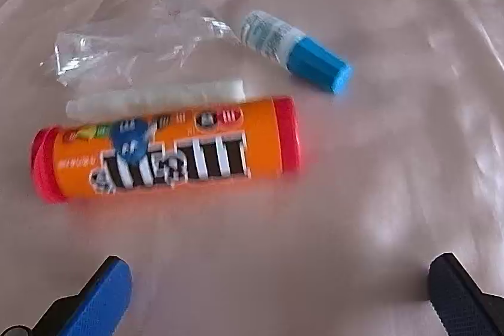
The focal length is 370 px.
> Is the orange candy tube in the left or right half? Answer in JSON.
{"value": "left"}
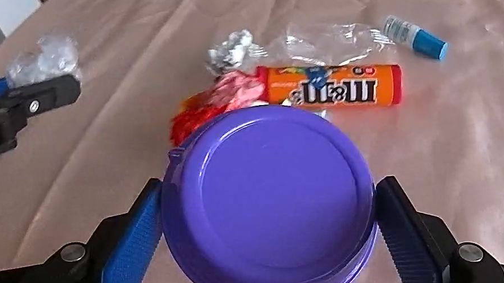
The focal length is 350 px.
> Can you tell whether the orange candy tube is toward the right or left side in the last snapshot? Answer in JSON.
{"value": "right"}
